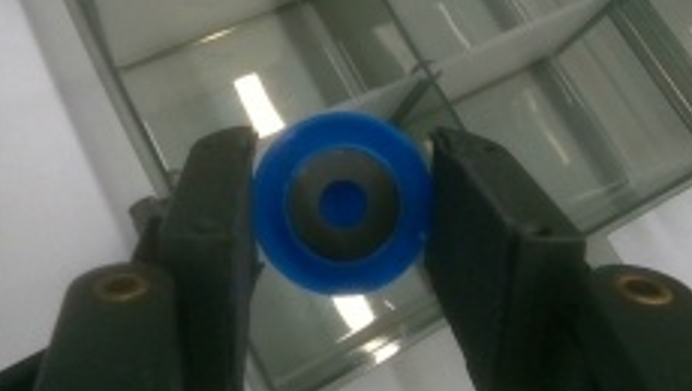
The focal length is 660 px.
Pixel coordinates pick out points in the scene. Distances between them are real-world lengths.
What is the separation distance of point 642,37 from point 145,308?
15.8 cm

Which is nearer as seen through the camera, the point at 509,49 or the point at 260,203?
the point at 260,203

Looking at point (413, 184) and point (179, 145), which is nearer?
point (413, 184)

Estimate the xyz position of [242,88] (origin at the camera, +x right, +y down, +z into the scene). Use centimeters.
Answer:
(-3.0, -3.0, 18.2)

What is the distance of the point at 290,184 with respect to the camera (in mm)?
87

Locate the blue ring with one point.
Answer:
(341, 206)

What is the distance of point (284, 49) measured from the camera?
7.38 inches

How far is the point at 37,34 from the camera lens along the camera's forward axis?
172 millimetres

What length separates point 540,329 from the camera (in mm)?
76

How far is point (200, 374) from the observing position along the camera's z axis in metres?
0.07

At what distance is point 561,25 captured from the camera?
0.17 metres

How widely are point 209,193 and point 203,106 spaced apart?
0.10 m

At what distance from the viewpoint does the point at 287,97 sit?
0.604ft

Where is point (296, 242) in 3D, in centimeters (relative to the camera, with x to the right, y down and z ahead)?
(-0.7, 0.6, 8.9)

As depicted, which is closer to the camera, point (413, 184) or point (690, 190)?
point (413, 184)

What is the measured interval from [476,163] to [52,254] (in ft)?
0.39

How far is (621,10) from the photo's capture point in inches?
7.02
